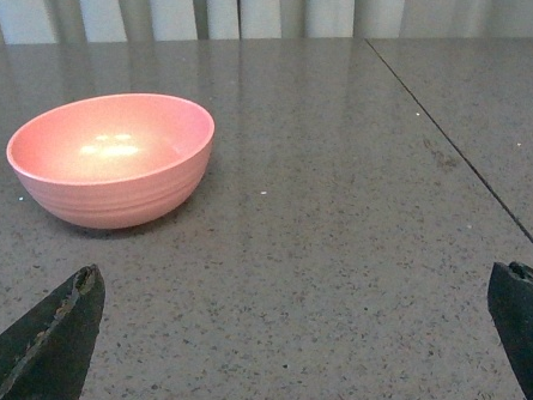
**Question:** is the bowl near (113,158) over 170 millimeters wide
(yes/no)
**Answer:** No

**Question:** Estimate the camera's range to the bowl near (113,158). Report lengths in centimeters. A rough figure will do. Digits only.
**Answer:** 39

